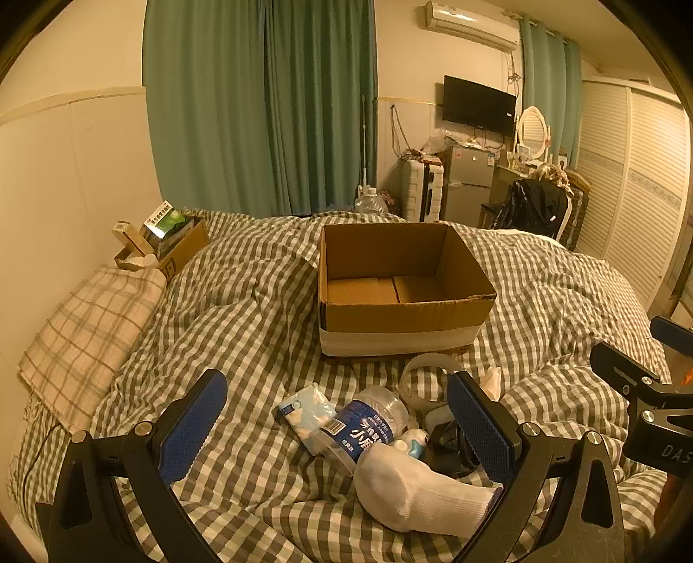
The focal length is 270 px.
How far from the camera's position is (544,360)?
23.0cm

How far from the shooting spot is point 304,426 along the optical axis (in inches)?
9.39

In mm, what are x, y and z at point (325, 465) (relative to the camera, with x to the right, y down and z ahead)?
(-20, 172, 227)

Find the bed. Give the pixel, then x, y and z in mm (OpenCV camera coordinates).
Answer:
(260, 303), at (-92, 11, 280)

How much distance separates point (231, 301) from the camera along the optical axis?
0.916 feet

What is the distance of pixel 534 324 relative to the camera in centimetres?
24.2

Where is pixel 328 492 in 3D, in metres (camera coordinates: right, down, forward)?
(-0.016, 0.194, 0.208)

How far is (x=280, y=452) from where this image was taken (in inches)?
9.14

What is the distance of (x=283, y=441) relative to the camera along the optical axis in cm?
23.8

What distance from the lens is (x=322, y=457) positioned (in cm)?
23.0

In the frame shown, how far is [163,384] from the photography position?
21.8cm

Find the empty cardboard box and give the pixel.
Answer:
(403, 281)
